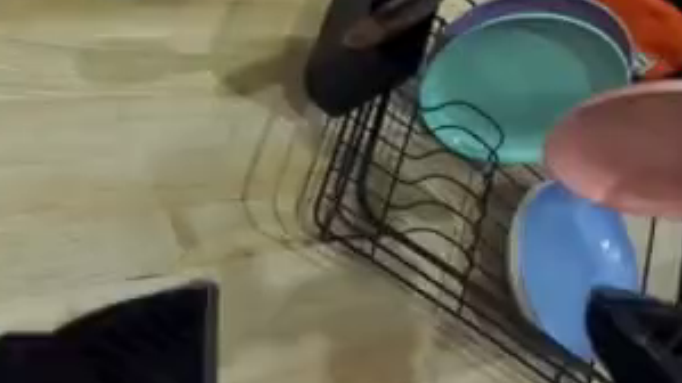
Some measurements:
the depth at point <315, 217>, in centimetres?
around 71 cm

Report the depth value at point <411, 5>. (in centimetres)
around 51 cm

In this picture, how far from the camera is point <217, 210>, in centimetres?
around 64 cm

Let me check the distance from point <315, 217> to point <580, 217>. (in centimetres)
around 30 cm

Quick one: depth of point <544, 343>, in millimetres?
around 850 mm

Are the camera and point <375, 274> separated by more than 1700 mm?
no

